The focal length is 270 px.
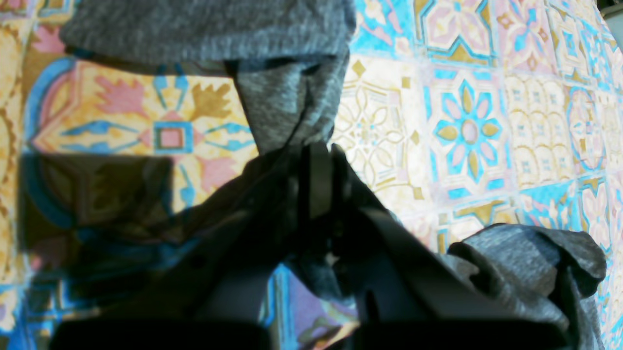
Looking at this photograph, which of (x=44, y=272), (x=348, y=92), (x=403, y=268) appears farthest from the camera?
(x=348, y=92)

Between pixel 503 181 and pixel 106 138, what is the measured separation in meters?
0.231

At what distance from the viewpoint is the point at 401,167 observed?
5.96 inches

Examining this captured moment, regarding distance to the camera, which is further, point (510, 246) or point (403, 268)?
point (510, 246)

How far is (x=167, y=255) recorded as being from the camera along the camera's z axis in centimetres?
9.8

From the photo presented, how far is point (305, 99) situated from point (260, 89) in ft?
0.069

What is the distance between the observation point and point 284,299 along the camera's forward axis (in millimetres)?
114

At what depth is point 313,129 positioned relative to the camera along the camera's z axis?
121 millimetres

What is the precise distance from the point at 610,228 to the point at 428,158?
0.244m

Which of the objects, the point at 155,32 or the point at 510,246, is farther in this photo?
the point at 510,246

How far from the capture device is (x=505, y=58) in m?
0.210

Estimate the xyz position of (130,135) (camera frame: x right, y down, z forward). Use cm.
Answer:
(-6.9, -1.6, 9.7)

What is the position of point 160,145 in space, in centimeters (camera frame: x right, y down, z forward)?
(-6.0, -1.3, 10.1)

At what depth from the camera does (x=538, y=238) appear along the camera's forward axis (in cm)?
18.9

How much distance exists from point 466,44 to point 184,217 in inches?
8.42

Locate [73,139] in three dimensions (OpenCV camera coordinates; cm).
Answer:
(-8.4, -1.3, 9.0)

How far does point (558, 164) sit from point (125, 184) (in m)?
0.305

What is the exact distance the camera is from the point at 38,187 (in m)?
0.085

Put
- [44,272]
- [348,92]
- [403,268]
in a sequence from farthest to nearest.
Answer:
[348,92]
[44,272]
[403,268]

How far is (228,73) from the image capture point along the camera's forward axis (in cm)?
11.5

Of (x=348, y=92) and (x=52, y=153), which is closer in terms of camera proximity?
(x=52, y=153)

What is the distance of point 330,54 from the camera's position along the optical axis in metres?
0.127

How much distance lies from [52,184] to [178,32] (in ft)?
0.230
